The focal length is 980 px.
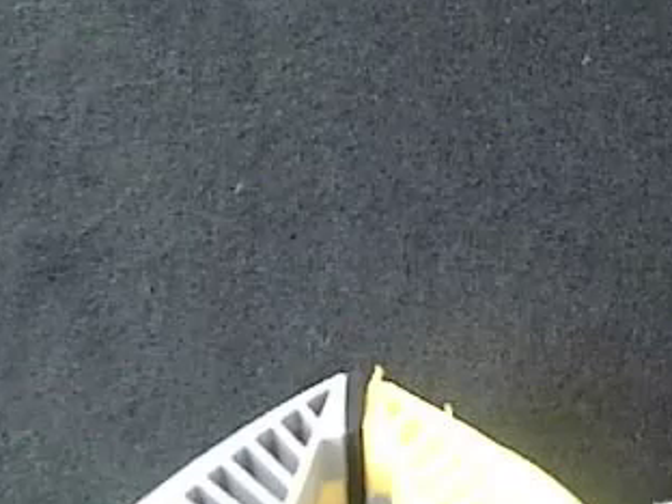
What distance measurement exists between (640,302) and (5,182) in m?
0.127

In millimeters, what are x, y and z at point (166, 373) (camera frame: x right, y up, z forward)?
(-31, -22, 182)

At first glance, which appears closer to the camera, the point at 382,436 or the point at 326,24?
the point at 382,436

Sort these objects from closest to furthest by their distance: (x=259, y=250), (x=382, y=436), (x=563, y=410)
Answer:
(x=382, y=436)
(x=563, y=410)
(x=259, y=250)

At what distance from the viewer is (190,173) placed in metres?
0.196

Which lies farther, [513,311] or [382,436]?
[513,311]

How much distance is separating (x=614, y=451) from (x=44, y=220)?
0.117 metres

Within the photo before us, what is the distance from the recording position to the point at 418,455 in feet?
0.373

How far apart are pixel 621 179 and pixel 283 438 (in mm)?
94

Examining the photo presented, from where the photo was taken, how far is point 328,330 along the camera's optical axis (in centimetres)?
17.9

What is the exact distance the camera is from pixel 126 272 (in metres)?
0.191

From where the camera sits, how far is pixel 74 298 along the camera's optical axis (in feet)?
0.627

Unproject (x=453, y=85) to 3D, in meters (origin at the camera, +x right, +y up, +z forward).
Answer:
(0.023, 0.033, 0.193)

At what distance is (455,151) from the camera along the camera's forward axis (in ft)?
0.616

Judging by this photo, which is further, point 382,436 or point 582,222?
point 582,222

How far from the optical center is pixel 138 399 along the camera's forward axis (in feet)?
0.595

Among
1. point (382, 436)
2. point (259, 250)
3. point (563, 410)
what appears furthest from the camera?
point (259, 250)

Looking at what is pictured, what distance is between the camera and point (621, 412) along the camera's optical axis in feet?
0.540

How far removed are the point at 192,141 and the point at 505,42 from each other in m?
0.066

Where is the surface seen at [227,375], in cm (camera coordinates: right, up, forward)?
(-2.0, -2.3, 18.0)

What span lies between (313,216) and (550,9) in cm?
6.4

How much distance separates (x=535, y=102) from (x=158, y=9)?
0.083 metres

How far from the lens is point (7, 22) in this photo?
0.715ft
